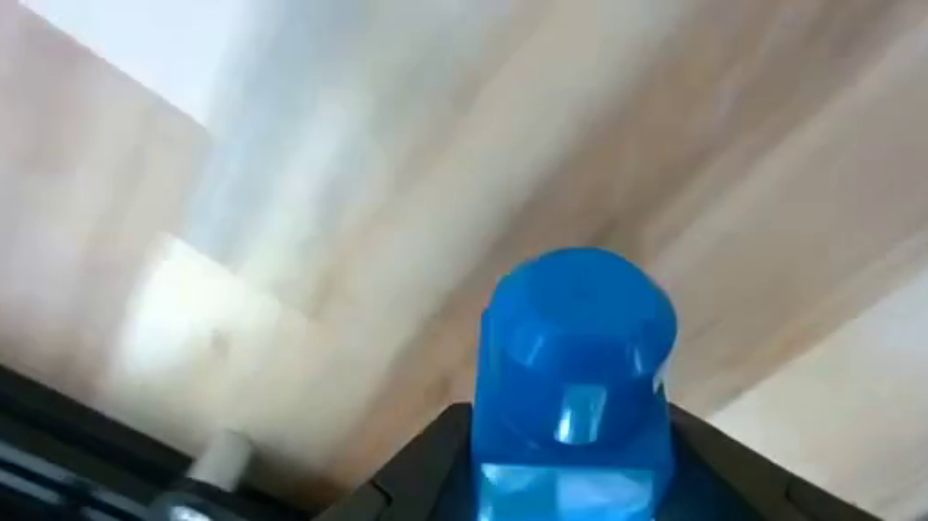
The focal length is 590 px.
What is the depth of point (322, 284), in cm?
13.7
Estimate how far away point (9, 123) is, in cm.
12.0
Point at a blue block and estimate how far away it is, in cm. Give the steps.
Position in the image: (572, 458)
Edges: (475, 403), (667, 406)
Size in the image = √((667 − 475)² + (406 − 403)²) = 192 px
True size ≈ 3.0 cm
Depth = focal length × true size ÷ size in the image = 590 × 3.0 ÷ 192 = 9.2 cm
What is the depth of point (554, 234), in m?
0.122
